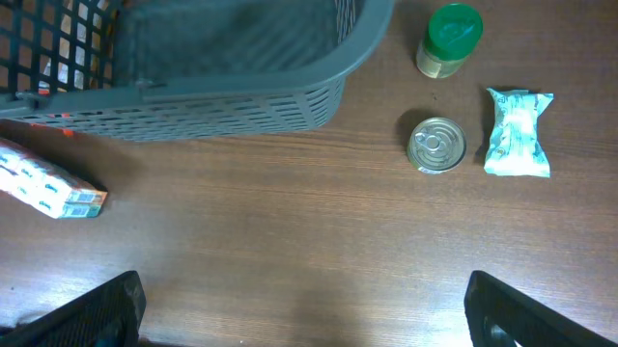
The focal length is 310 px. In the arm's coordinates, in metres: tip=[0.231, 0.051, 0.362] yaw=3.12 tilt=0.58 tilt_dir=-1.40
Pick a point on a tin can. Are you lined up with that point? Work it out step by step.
Tin can: pixel (436, 145)
Where the gripper would land: (338, 230)
Offset right in the picture ~ 0.137 m
Offset up in the picture ~ 0.118 m
Picture right, in the arm's axes = (cos(yaw), sin(yaw)) = (cos(3.12), sin(3.12)) = (-1.000, 0.022)
Picture up, in the arm's axes = (-sin(yaw), cos(yaw)) = (-0.022, -1.000)
Move = offset right * picture right + offset up * picture up = 0.137 * (-1.000, 0.022) + 0.118 * (-0.022, -1.000) = (-0.140, -0.115) m
Target = tip + move = (0.231, 0.051) + (-0.140, -0.115) = (0.091, -0.064) m
Distance to move = sqrt((-0.140)**2 + (-0.115)**2) = 0.181 m
Lined up (within 0.02 m)? 0.181 >= 0.02, so no
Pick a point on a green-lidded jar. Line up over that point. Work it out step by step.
Green-lidded jar: pixel (454, 33)
Where the gripper would land: (338, 230)
Offset right in the picture ~ 0.150 m
Offset up in the picture ~ 0.249 m
Picture right, in the arm's axes = (cos(yaw), sin(yaw)) = (cos(3.12), sin(3.12)) = (-1.000, 0.022)
Picture up, in the arm's axes = (-sin(yaw), cos(yaw)) = (-0.022, -1.000)
Move = offset right * picture right + offset up * picture up = 0.150 * (-1.000, 0.022) + 0.249 * (-0.022, -1.000) = (-0.155, -0.246) m
Target = tip + move = (0.231, 0.051) + (-0.155, -0.246) = (0.076, -0.195) m
Distance to move = sqrt((-0.155)**2 + (-0.246)**2) = 0.291 m
Already lined up (within 0.02 m)? 0.291 >= 0.02, so no
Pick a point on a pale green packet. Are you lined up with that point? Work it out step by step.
Pale green packet: pixel (516, 158)
Where the gripper would land: (338, 230)
Offset right in the picture ~ 0.239 m
Offset up in the picture ~ 0.098 m
Picture right, in the arm's axes = (cos(yaw), sin(yaw)) = (cos(3.12), sin(3.12)) = (-1.000, 0.022)
Picture up, in the arm's axes = (-sin(yaw), cos(yaw)) = (-0.022, -1.000)
Move = offset right * picture right + offset up * picture up = 0.239 * (-1.000, 0.022) + 0.098 * (-0.022, -1.000) = (-0.241, -0.093) m
Target = tip + move = (0.231, 0.051) + (-0.241, -0.093) = (-0.010, -0.042) m
Distance to move = sqrt((-0.241)**2 + (-0.093)**2) = 0.258 m
Lined up (within 0.02 m)? 0.258 >= 0.02, so no
